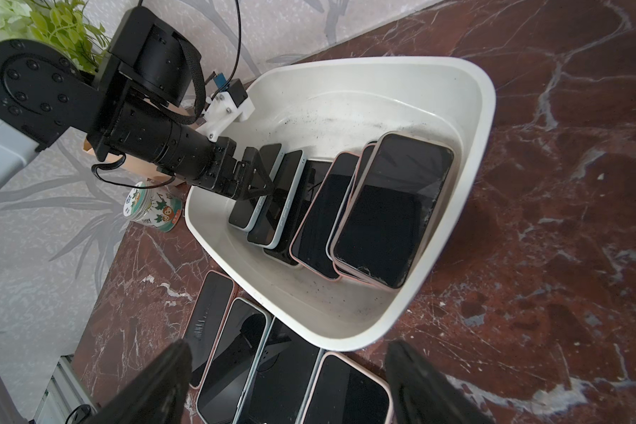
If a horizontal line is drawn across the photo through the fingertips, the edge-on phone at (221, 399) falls below it.
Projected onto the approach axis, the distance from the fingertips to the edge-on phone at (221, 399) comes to 11.4 cm.
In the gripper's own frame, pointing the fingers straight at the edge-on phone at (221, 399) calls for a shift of 8.7 cm left and 25.3 cm down.
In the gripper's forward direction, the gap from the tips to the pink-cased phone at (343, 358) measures 9.8 cm.
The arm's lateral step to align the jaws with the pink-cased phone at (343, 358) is 5.8 cm right.
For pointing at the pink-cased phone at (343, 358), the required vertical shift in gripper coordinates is down.
